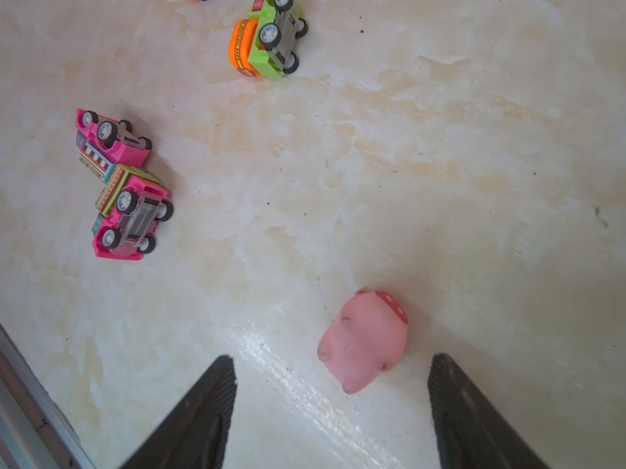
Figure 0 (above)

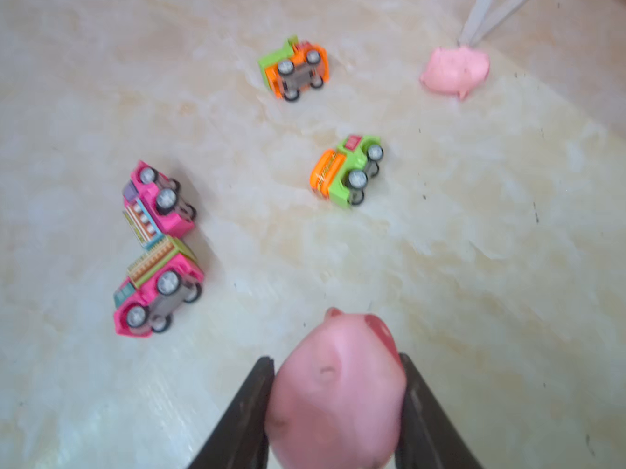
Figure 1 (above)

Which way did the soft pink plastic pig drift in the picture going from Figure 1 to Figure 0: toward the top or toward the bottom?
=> Toward the bottom.
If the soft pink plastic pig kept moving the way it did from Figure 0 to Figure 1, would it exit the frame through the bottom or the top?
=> The top.
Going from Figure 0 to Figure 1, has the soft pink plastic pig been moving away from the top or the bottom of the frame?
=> The bottom.
